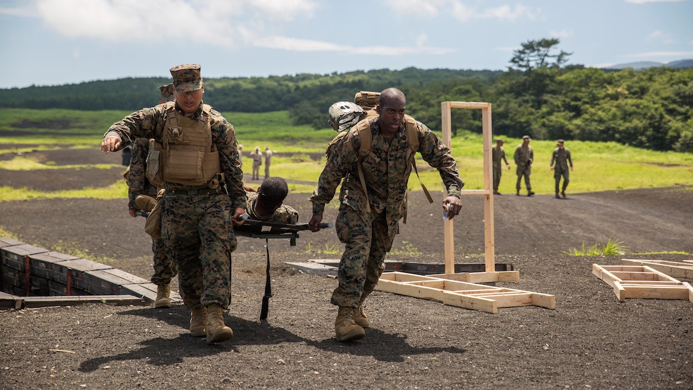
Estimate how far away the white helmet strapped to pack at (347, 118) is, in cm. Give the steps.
Endpoints: (328, 113), (366, 113)
Physical span ≈ 37.6 cm
Span in the image = 366 - 328 = 38 px
Focal length ≈ 710 px
Depth = focal length * physical span / span in the image = 710 * 37.6 / 38 = 702.5 cm
